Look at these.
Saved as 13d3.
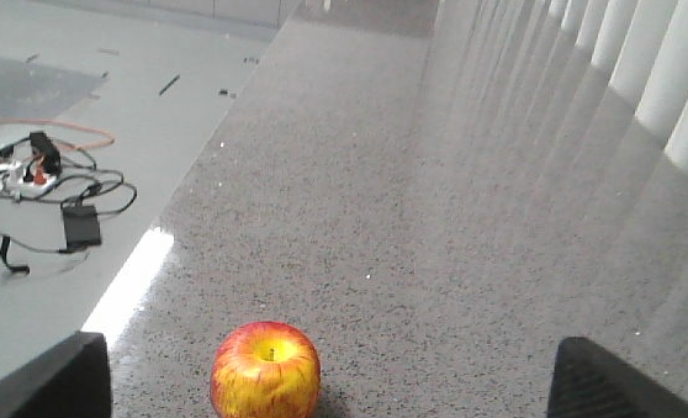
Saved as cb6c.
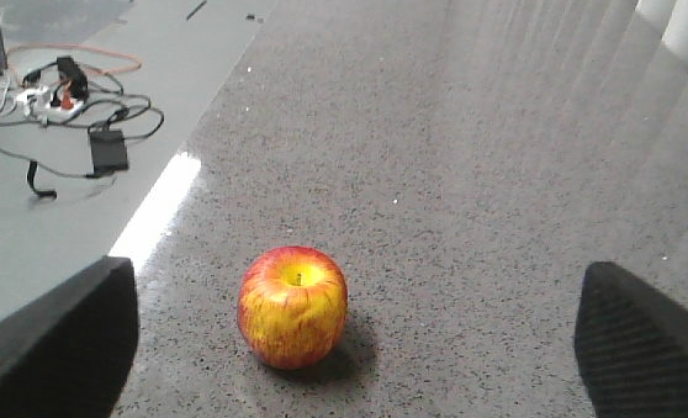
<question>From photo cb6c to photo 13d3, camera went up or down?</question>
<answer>up</answer>
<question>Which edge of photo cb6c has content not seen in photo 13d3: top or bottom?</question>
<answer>bottom</answer>
